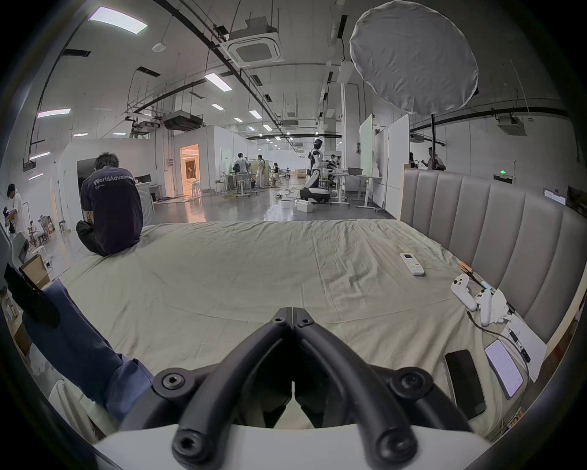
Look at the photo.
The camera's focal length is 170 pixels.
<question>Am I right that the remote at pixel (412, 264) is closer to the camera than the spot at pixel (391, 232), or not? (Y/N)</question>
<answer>Y.</answer>
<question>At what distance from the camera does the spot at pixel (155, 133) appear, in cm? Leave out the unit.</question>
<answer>502.2</answer>
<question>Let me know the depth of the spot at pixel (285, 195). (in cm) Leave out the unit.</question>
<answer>521.7</answer>
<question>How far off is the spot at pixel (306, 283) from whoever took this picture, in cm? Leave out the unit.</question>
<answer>47.3</answer>
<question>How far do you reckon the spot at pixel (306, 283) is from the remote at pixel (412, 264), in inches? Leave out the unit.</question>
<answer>14.9</answer>
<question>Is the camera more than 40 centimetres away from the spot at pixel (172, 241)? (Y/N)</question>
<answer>Y.</answer>
